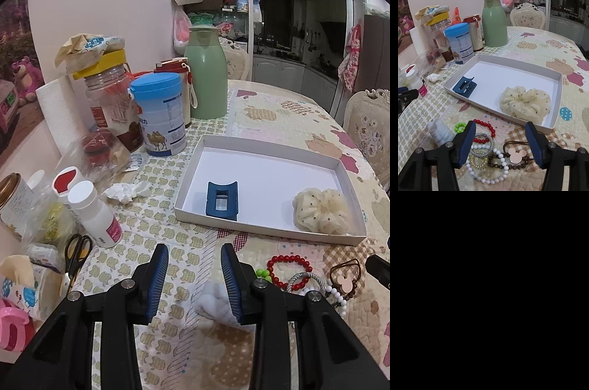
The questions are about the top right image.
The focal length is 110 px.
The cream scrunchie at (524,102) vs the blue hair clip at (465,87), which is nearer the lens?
The closer one is the cream scrunchie.
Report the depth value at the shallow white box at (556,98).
I'd say 28.1 cm.
